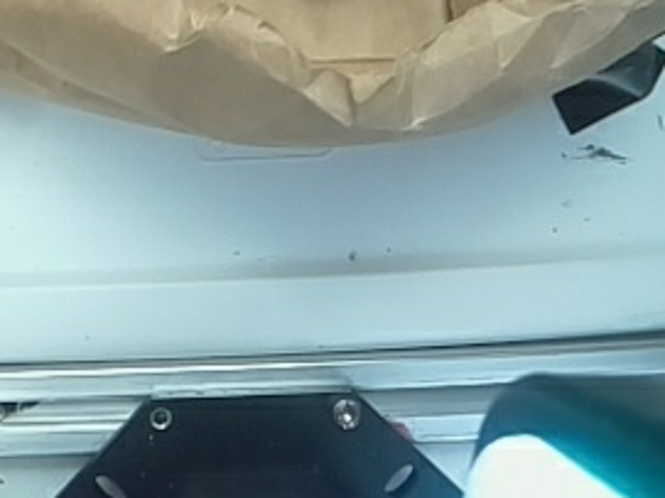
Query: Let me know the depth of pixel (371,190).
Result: around 28.5 cm
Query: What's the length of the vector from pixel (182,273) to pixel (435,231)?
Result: around 8.7 cm
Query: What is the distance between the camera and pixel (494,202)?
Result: around 29.4 cm
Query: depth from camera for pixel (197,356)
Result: around 27.9 cm
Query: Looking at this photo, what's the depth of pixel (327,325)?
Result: around 28.6 cm
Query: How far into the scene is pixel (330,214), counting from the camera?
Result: around 28.3 cm
